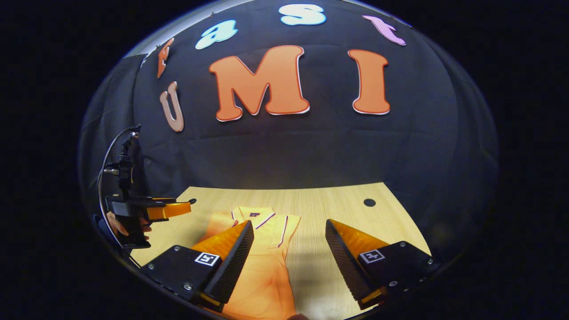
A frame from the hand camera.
The point at [293, 147] appears at a camera distance of 52.1 cm.
The range from the camera to the point at [299, 194] is 60.2 cm.
Seen from the camera, the point at [383, 205] lies at a depth of 43.4 cm.
Relative to the camera, the point at [350, 154] sits at a depth of 51.0 cm.
In the real scene, the point at [383, 205] and the point at [299, 194] are separated by 36.3 cm, point to point.
Of the pair the point at [354, 114] and the point at [334, 141], the one farther out is the point at [334, 141].
Seen from the camera, the point at [263, 151] lies at a depth of 54.4 cm.
The estimated distance from the point at [293, 147] to the point at [350, 154] is 22.7 cm.
